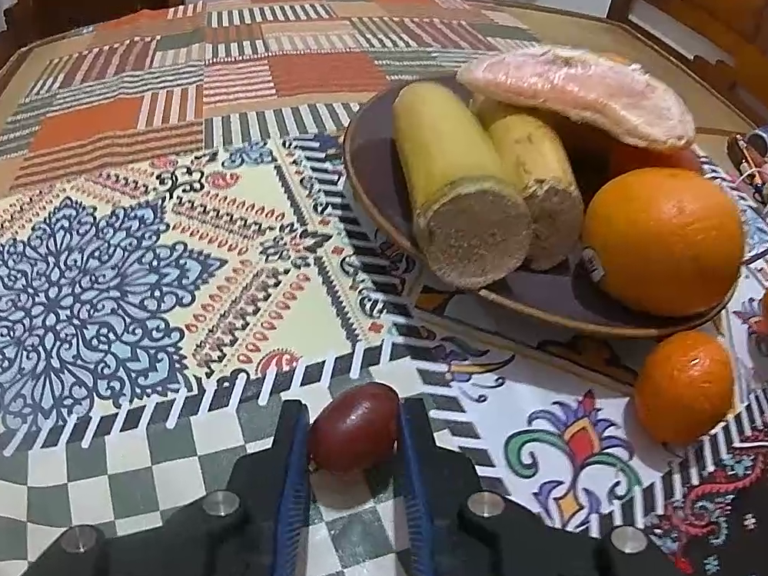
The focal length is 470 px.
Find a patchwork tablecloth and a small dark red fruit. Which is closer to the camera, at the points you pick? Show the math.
Patchwork tablecloth: at (63, 298), depth ≈ 16.7 cm
Small dark red fruit: at (353, 438), depth ≈ 11.6 cm
Depths: 11.6 < 16.7
Closer to the camera: small dark red fruit
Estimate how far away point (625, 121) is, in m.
0.153
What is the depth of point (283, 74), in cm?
70.7
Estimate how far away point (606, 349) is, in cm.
16.1
